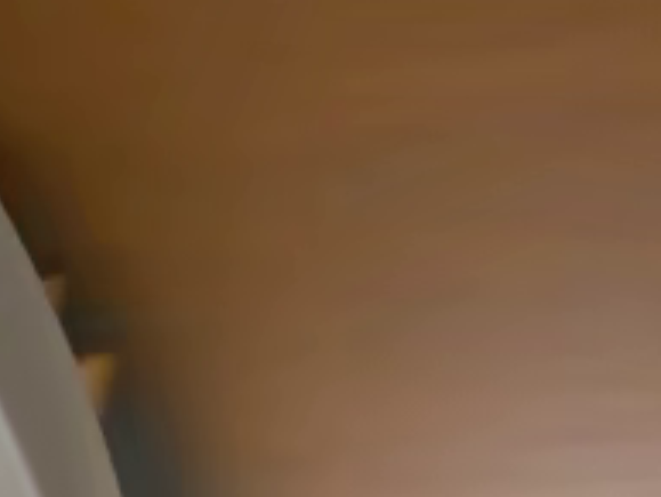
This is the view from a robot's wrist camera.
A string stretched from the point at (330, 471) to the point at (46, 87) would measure 113 mm.
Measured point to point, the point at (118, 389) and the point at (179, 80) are 74 mm apart.
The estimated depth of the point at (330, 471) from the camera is 271 mm.
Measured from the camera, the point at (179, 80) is 254 mm away.
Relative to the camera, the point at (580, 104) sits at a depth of 269 mm.
